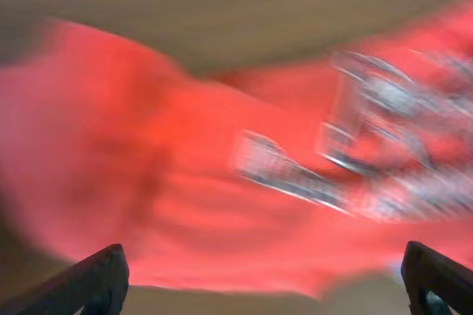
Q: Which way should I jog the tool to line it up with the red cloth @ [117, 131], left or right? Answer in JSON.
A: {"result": "left"}
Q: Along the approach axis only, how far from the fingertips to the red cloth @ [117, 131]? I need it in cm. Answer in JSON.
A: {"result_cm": 16.3}
